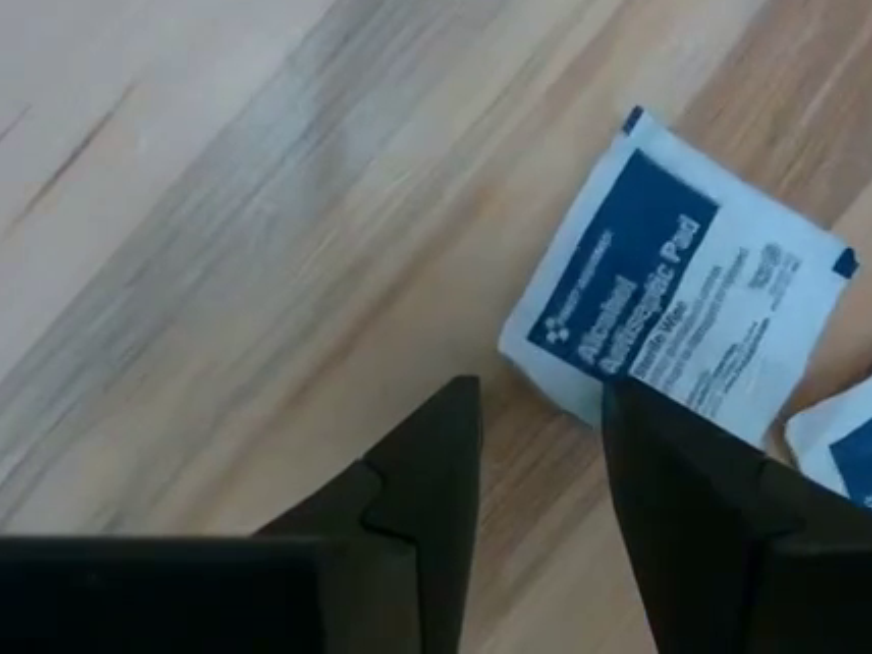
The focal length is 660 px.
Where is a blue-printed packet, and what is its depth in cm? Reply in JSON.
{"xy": [695, 298], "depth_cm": 11.3}
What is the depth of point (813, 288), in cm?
11.5
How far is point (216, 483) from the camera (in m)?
0.11
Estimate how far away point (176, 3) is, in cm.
10.1
